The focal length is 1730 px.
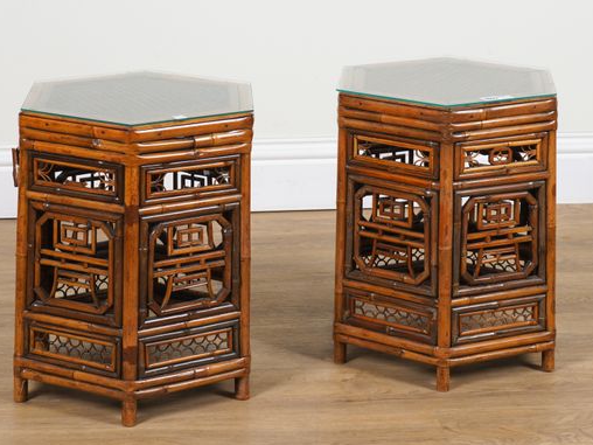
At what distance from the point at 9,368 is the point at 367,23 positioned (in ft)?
6.48

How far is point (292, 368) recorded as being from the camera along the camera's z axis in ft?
12.4

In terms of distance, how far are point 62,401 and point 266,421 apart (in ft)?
1.42

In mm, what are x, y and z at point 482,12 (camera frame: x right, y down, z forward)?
(575, -649, 5334)

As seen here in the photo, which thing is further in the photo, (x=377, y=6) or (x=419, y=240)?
(x=377, y=6)

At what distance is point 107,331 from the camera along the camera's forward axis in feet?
11.0

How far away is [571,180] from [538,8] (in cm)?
56

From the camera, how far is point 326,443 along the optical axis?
331cm

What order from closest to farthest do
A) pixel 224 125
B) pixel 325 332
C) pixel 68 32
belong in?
pixel 224 125, pixel 325 332, pixel 68 32

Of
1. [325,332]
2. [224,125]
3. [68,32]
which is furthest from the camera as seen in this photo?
[68,32]

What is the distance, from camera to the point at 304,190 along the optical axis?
5.36 m

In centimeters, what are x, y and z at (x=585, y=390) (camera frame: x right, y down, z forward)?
(61, 35, 362)

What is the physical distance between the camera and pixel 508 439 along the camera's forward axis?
3.33 meters

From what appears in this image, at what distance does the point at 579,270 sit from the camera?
4.63 meters

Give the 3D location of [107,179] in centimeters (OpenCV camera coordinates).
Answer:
(-36, -8, 335)

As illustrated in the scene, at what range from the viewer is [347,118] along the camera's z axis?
3.63 m

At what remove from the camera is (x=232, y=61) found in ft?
17.3

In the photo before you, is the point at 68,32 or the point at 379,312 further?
the point at 68,32

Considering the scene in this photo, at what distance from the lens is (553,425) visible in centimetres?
341

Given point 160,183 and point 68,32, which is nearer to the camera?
point 160,183

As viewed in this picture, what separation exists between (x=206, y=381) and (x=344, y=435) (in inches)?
12.4

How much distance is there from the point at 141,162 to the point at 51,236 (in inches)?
15.2

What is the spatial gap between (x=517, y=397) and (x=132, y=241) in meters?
0.89
